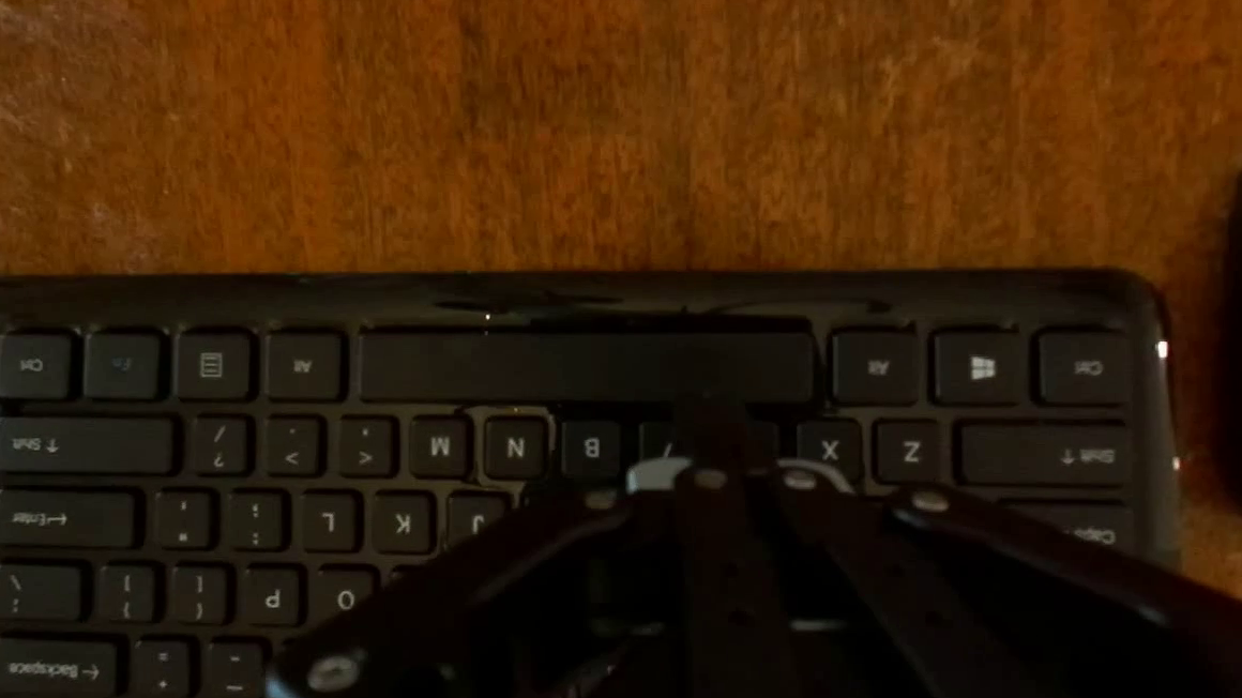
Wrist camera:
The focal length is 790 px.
Suppose the image were accidentally flipped top-to-bottom. On which side of centre would the key at pixel <45, 444> then be, right or left?

left

Is it wrong to say the space bar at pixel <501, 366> isn't to the right of the key at pixel <45, 444>?

yes

